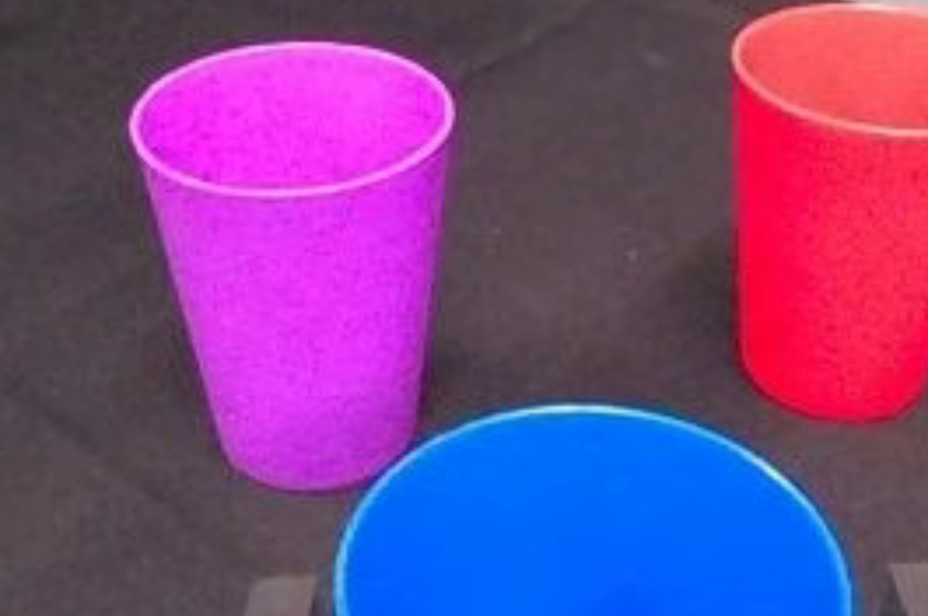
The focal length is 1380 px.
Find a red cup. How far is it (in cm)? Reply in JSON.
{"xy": [884, 201], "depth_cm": 28.0}
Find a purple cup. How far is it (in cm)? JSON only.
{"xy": [295, 250], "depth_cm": 25.4}
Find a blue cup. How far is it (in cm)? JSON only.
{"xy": [590, 607], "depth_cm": 20.2}
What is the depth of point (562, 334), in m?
0.347
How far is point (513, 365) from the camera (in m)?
0.335
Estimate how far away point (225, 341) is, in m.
0.274
